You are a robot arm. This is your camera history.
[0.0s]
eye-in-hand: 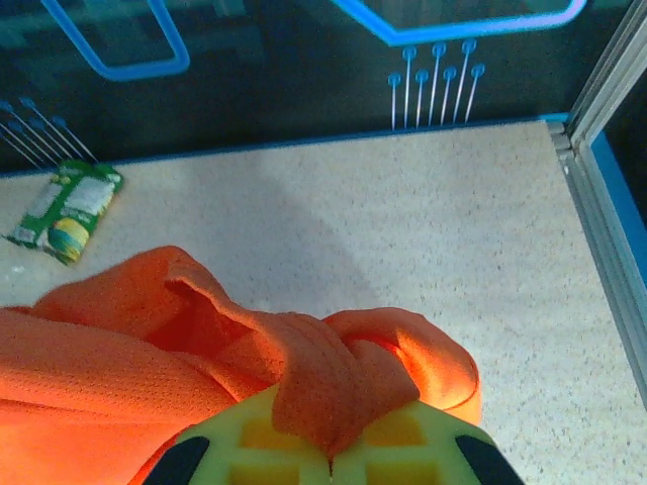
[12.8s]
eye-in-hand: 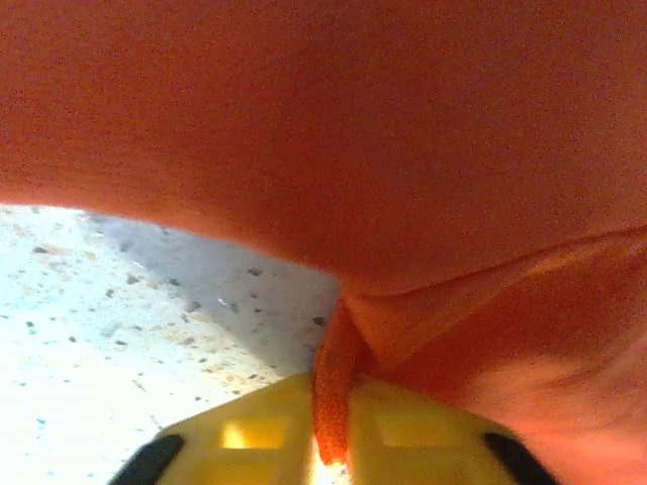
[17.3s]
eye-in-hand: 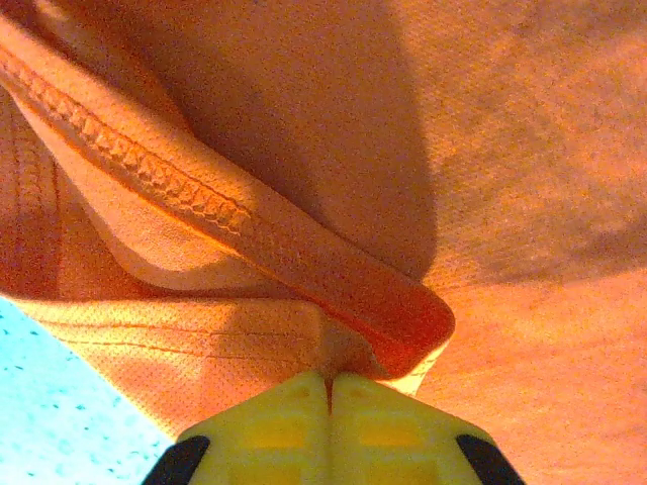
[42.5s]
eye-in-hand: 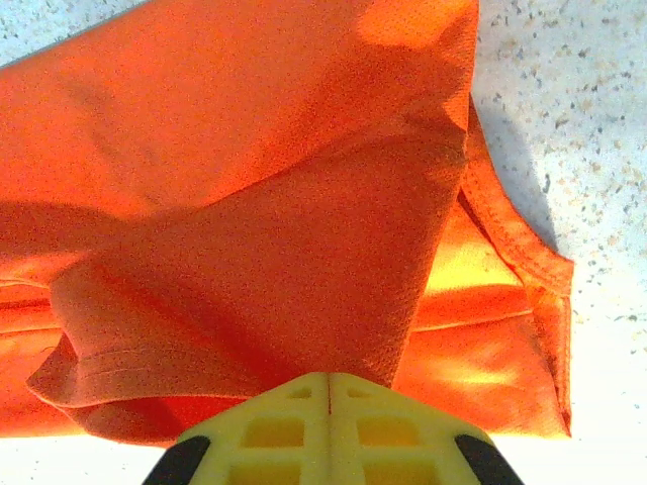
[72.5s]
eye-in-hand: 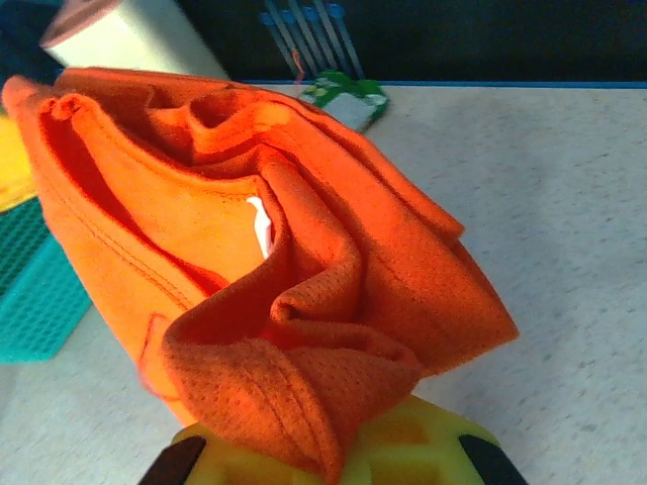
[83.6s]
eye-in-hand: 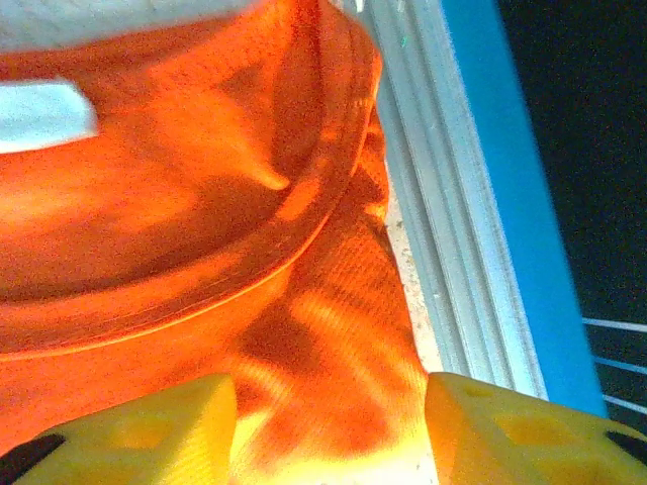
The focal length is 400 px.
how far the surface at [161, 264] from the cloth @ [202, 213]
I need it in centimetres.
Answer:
1.9
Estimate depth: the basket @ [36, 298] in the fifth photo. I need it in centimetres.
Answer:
44.9
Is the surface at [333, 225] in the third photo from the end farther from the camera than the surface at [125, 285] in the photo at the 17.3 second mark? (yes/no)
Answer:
yes
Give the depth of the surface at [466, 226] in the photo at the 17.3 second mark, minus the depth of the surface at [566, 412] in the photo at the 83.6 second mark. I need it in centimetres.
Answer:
4.0
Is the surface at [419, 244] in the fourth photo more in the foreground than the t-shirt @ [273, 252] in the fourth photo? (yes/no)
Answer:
yes
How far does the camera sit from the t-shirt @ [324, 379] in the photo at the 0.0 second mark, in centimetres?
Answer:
7.7
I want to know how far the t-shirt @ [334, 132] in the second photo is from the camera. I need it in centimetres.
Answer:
6.1
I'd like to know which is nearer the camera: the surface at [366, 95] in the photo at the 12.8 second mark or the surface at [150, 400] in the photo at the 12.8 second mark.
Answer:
surface at [366, 95] in the photo at the 12.8 second mark
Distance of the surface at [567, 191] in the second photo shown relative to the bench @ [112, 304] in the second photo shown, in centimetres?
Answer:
8.6
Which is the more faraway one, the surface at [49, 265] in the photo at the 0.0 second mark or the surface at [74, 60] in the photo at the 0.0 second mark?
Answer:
surface at [49, 265] in the photo at the 0.0 second mark
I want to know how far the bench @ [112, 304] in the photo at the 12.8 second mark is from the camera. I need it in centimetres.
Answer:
7.8
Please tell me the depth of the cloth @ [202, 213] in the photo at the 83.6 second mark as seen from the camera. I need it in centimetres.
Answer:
11.6
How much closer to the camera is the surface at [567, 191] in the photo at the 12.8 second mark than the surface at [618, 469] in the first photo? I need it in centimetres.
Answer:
31.9
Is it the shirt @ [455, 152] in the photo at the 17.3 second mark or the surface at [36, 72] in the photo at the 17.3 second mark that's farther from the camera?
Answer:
shirt @ [455, 152] in the photo at the 17.3 second mark
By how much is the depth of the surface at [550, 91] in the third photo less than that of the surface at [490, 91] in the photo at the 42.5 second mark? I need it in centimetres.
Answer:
6.1
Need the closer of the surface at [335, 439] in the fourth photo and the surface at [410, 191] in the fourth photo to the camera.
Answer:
surface at [335, 439] in the fourth photo
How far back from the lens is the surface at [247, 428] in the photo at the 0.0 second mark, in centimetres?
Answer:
6.8
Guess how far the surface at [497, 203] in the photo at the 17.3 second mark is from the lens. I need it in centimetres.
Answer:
10.7
